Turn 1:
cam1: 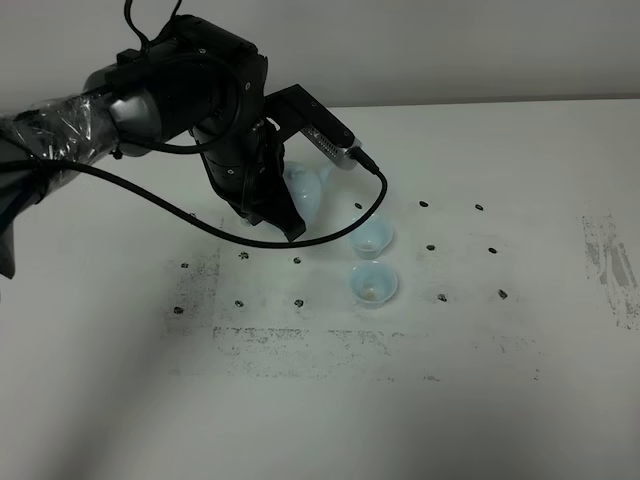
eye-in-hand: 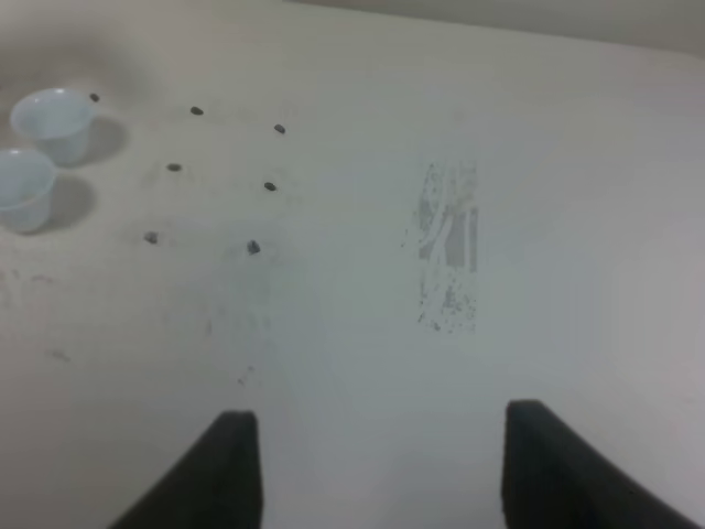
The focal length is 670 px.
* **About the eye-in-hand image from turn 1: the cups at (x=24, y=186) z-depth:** 470 mm
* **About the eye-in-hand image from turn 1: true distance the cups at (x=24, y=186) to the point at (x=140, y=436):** 207 mm
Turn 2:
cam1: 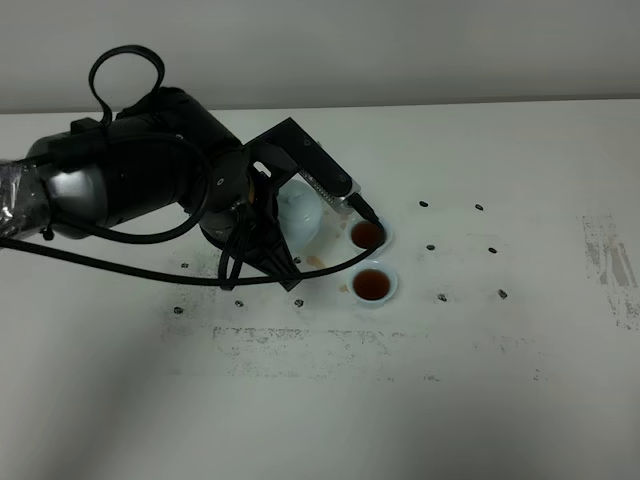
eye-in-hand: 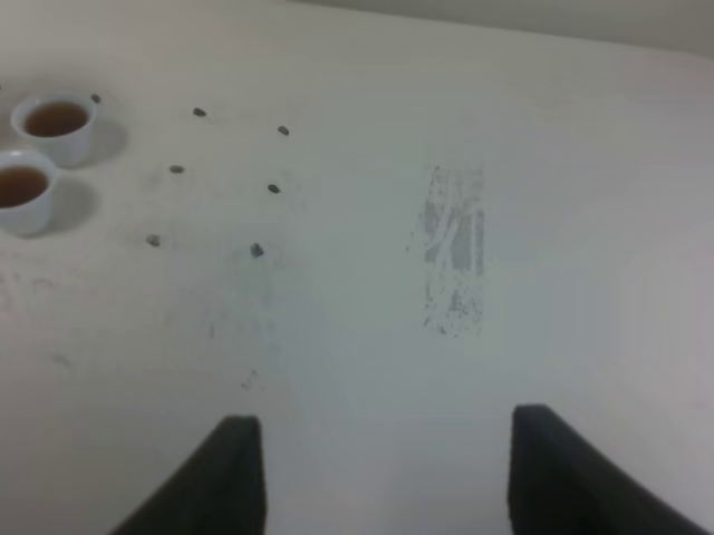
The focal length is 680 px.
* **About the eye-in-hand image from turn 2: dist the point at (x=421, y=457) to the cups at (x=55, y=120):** 359 mm
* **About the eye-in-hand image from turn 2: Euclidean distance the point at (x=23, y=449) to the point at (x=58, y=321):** 84 mm
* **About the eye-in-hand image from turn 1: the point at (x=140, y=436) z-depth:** 379 mm
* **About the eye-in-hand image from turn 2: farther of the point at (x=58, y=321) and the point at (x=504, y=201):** the point at (x=504, y=201)
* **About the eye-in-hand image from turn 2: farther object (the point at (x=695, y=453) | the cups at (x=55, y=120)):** the cups at (x=55, y=120)
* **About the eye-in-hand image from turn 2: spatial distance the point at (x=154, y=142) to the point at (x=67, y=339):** 188 mm
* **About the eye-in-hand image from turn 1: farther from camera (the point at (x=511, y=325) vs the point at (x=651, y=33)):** the point at (x=651, y=33)
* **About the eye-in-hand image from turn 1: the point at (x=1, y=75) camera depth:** 570 mm
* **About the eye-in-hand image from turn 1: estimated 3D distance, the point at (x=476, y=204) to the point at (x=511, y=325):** 115 mm
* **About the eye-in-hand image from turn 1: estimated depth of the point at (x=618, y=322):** 465 mm
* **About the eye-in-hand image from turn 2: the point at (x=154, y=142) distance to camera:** 538 mm
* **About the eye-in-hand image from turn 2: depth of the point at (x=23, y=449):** 370 mm
